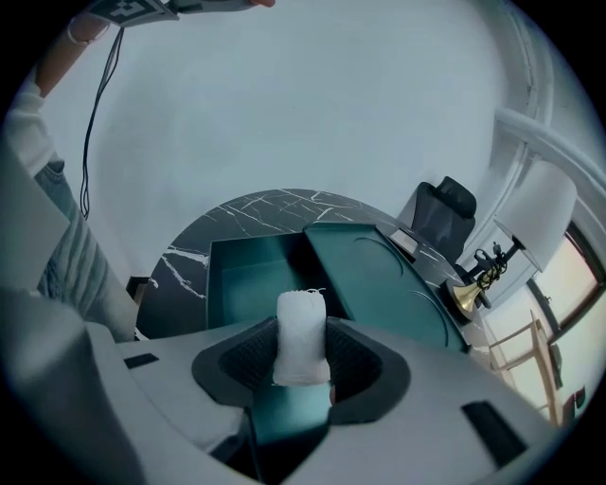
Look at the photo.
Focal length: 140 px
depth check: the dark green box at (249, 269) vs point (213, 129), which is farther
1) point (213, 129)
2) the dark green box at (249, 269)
1) point (213, 129)
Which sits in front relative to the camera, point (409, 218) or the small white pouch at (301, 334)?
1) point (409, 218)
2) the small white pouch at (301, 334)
2) the small white pouch at (301, 334)
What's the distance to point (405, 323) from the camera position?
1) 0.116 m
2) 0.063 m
1) 0.116 m
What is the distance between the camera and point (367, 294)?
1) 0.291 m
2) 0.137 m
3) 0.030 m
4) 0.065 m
2) 0.137 m
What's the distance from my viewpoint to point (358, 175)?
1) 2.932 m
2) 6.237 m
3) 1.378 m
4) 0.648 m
4) 0.648 m
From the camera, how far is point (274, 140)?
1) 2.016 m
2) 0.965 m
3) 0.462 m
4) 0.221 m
3) 0.462 m
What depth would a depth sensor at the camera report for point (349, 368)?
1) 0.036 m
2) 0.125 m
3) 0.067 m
3) 0.067 m
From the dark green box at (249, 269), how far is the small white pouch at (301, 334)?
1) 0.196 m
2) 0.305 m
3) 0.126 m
3) 0.126 m
